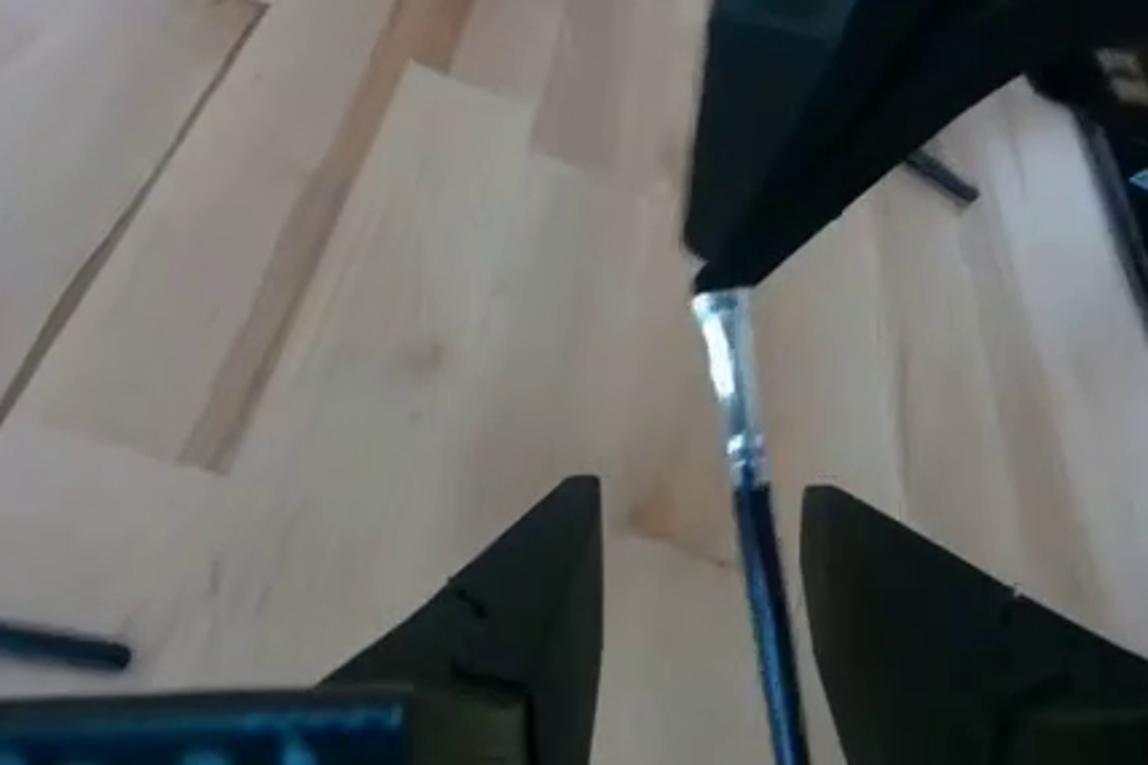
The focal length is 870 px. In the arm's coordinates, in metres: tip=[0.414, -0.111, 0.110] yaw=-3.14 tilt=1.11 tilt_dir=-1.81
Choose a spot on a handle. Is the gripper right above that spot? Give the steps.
Handle: at (760, 546)
Going straight down, the gripper lands at: (494, 732)
Gap right in the image ≈ 0.016 m
Gap up in the image ≈ 0.007 m
Image right, in the arm's axes = (cos(yaw), sin(yaw)) = (cos(-3.14), sin(-3.14)) = (-1.000, -0.002)
Image up, in the arm's axes = (-sin(yaw), cos(yaw)) = (0.002, -1.000)
Move = gap right · image right + gap up · image up = 0.016 · (-1.000, -0.002) + 0.007 · (0.002, -1.000) = (-0.016, -0.007) m
Goal = tip + move = (0.414, -0.111) + (-0.016, -0.007) = (0.398, -0.118) m
Distance to move = √((-0.016)² + (-0.007)²) = 0.017 m
Lined up (within 0.02 m)? 0.017 < 0.02, so yes
